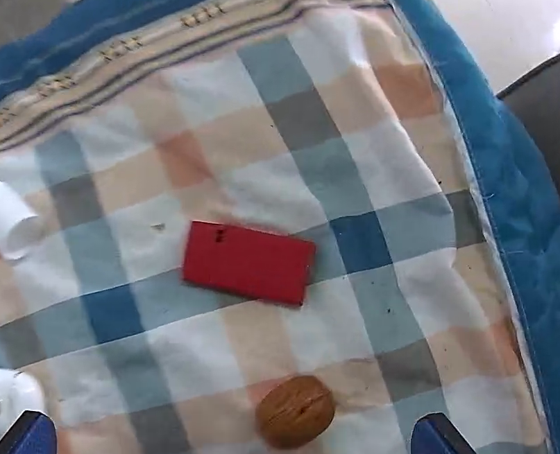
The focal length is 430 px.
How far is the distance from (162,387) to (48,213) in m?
0.125

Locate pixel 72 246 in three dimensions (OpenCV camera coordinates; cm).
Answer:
(-12.0, 0.9, 22.9)

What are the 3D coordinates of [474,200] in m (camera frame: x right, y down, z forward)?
(0.102, -0.017, 0.209)

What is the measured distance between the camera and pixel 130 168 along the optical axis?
23.4 centimetres

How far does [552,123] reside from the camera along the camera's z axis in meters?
0.244

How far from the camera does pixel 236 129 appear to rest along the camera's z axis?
22.8 cm

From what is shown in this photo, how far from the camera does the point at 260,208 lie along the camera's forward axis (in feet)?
0.743

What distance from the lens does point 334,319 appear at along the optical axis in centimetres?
21.8

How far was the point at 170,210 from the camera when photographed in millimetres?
231

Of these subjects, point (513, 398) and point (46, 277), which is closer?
point (513, 398)

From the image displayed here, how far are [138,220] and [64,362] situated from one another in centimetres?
9.5

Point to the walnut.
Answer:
[297,412]

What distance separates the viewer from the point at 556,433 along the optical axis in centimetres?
18.8

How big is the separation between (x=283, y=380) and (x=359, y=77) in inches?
6.51

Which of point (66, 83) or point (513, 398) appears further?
point (66, 83)

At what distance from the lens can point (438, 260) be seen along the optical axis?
212mm

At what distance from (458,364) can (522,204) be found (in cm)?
9.4
